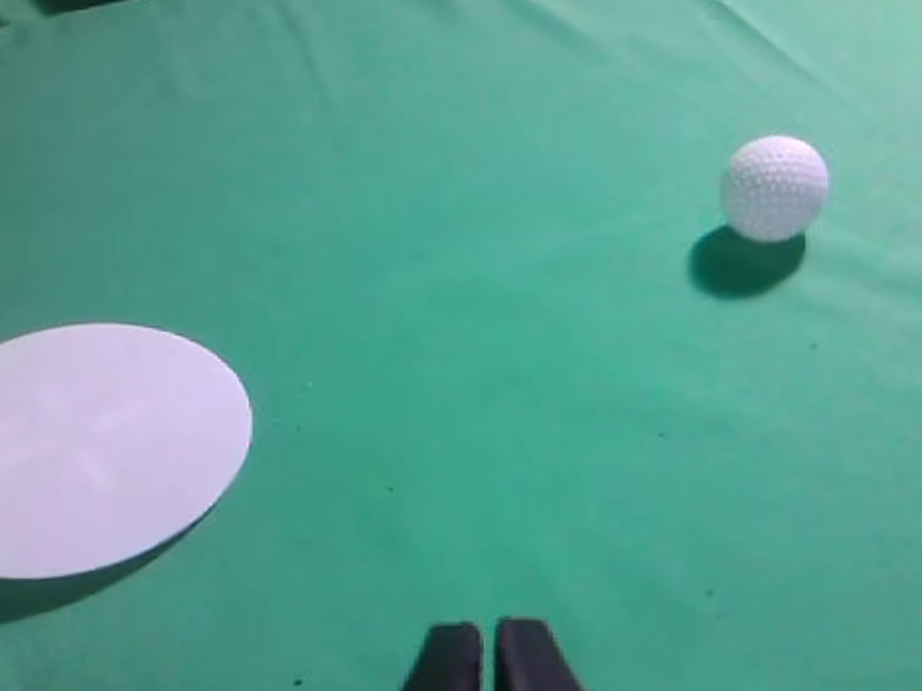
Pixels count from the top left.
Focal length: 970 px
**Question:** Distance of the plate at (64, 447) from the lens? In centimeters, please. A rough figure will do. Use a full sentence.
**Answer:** The estimated depth of the plate at (64, 447) from the camera is 33 cm.

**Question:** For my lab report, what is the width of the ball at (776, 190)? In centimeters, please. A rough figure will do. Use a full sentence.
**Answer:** The estimated width of the ball at (776, 190) is 4 cm.

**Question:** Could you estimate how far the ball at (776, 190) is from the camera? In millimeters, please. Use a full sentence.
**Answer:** The camera is separated from the ball at (776, 190) by 359 mm.

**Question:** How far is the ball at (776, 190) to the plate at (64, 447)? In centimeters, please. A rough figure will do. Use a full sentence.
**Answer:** From the ball at (776, 190) to the plate at (64, 447) it is 27 cm.

